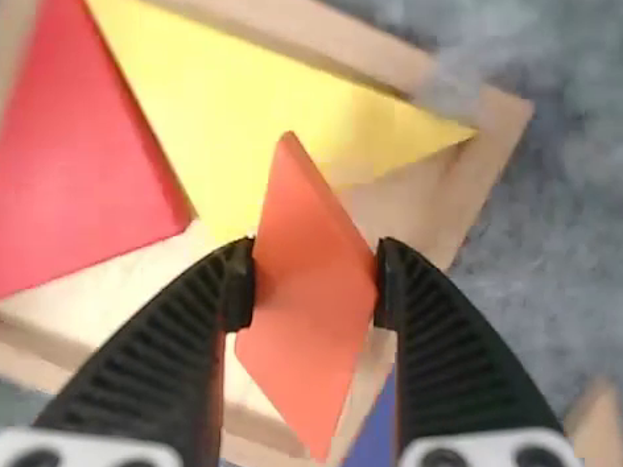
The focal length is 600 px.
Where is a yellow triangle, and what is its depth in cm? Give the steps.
Position in the image: (218, 96)
Opposite edges: (210, 229), (277, 54)
Span in the image = √((277 − 210)² + (229 − 54)²) = 187 px
Real span ≈ 4.6 cm
Depth = focal length × real span / span in the image = 600 × 4.6 / 187 = 14.8 cm
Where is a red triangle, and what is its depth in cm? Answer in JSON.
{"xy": [81, 189], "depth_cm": 14.5}
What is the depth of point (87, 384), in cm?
8.4
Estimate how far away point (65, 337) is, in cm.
15.9
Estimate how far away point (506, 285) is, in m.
0.160
